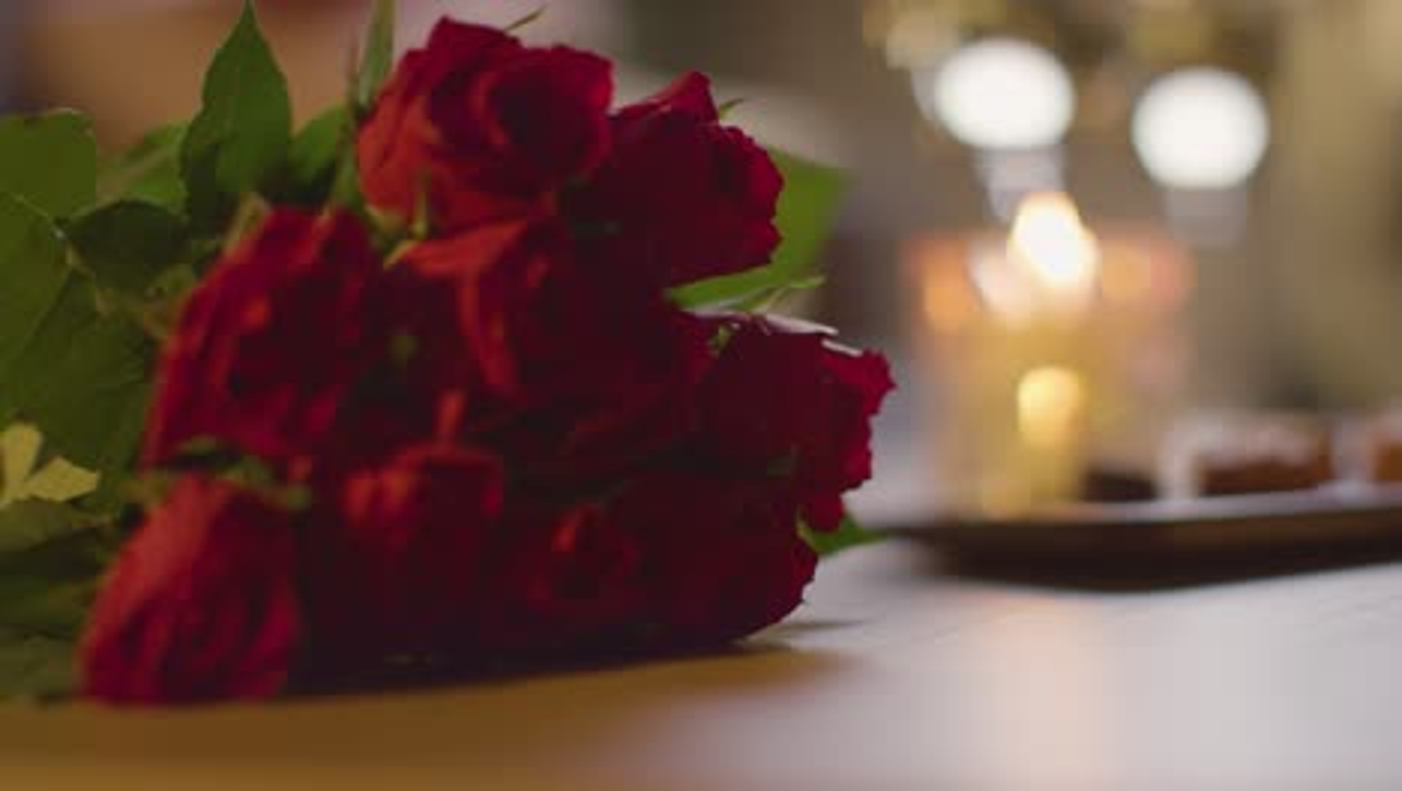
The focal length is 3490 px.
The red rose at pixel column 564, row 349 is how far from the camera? 71.8 centimeters
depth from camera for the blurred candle 132.5 centimeters
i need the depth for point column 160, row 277 76.3 centimeters
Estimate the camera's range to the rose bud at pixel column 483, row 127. 72.0 centimeters
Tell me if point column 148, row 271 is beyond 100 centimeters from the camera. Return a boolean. false
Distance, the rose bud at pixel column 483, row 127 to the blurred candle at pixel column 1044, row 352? 63.1 centimeters
